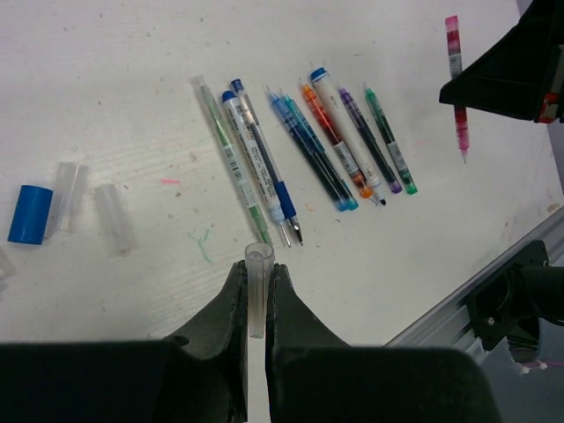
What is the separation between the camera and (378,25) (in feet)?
1.175

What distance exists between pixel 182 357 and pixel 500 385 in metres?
0.500

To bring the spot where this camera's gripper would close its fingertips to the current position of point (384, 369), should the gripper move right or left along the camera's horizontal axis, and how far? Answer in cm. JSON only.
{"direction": "right", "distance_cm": 1.7}

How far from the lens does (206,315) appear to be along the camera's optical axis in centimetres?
9.0

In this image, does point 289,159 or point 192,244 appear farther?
point 289,159

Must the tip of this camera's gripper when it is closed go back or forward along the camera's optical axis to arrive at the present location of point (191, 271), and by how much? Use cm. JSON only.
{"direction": "forward", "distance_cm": 8.4}

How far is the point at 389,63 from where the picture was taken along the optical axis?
0.362 m

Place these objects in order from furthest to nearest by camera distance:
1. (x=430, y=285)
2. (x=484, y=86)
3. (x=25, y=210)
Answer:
1. (x=430, y=285)
2. (x=484, y=86)
3. (x=25, y=210)

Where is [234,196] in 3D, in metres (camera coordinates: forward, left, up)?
(0.254, 0.039, 0.013)

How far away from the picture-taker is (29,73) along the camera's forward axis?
0.636 ft

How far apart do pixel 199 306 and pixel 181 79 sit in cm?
15.8

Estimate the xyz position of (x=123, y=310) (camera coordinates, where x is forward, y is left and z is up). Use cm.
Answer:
(20.9, 10.0, -5.9)

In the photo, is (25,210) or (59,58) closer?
(25,210)

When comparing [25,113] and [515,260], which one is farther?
[515,260]

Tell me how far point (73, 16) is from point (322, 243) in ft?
0.768

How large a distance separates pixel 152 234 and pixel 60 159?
68 millimetres

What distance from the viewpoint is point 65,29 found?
205mm

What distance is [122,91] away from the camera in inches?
8.65

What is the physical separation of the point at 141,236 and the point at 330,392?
0.211 m

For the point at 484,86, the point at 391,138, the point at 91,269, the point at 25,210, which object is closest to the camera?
the point at 25,210

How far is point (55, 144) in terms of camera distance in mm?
197

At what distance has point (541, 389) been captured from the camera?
462 mm

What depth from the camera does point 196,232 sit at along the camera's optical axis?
0.777ft

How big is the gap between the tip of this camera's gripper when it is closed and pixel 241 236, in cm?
10.9

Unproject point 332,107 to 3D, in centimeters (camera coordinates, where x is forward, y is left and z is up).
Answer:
(29.9, -3.9, 9.3)

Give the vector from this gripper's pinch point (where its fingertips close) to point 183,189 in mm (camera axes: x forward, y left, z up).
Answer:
(87, 63, 42)

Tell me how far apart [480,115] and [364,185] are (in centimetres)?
25.1
